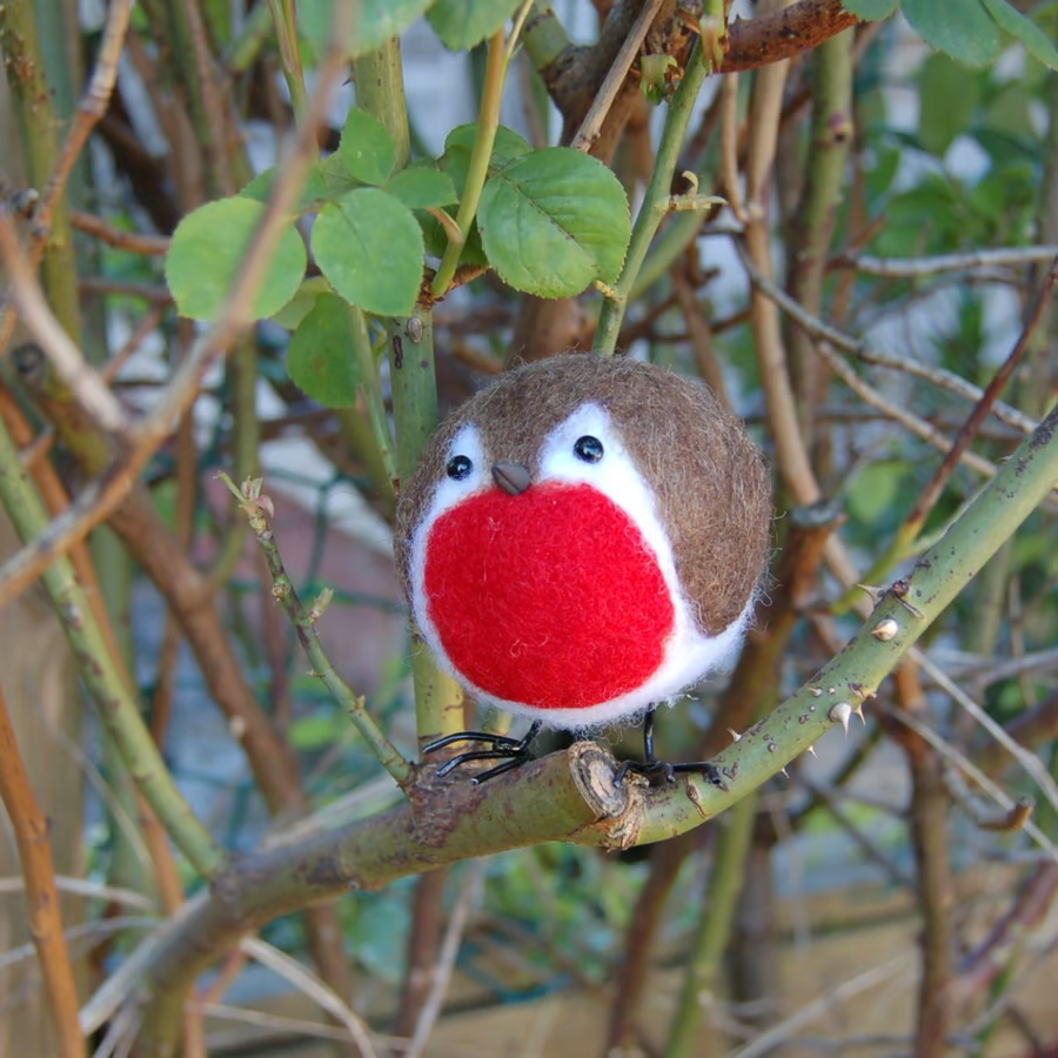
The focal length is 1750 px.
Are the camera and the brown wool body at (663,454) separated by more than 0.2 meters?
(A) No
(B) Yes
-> (B) Yes
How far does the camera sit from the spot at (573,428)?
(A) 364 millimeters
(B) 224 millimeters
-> (A) 364 millimeters
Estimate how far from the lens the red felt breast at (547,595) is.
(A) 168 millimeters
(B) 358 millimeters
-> (B) 358 millimeters
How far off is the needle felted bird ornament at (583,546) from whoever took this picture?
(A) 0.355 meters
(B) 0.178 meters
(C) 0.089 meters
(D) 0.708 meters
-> (A) 0.355 meters
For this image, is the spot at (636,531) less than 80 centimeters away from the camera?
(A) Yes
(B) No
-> (A) Yes
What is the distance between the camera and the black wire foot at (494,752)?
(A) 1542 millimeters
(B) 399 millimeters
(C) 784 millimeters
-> (B) 399 millimeters
